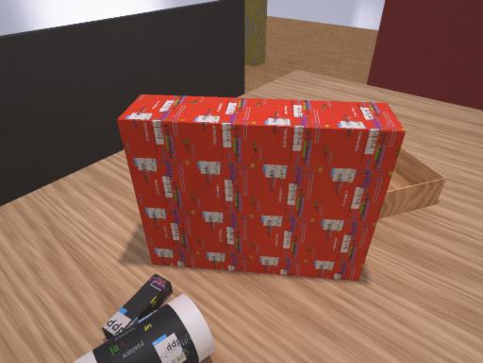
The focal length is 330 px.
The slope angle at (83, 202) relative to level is 0°.
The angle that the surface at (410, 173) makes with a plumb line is 0°.
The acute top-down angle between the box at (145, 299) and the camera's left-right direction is 60°.
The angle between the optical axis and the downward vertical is 54°.
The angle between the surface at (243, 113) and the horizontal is 0°.
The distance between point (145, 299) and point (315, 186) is 18 centimeters.
